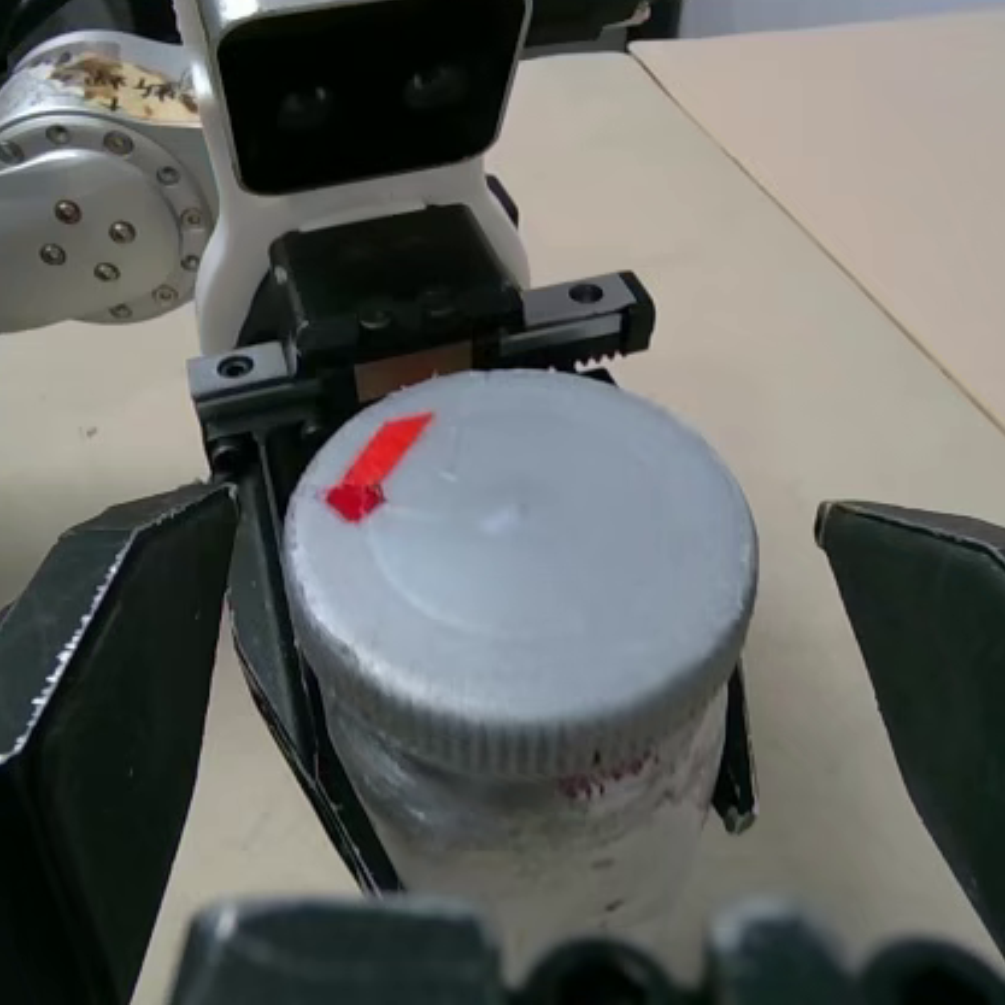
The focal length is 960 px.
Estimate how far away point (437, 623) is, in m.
0.09
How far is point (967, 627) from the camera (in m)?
0.08
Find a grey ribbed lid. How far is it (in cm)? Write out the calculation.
Pixel: (536, 606)
Opposite edges: (288, 573), (755, 573)
Apparent size = 755 - 288 = 467 px
True size ~ 4.6 cm
Distance = focal length * true size / apparent size = 960 * 4.6 / 467 = 9.5 cm
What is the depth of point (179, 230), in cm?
21.9
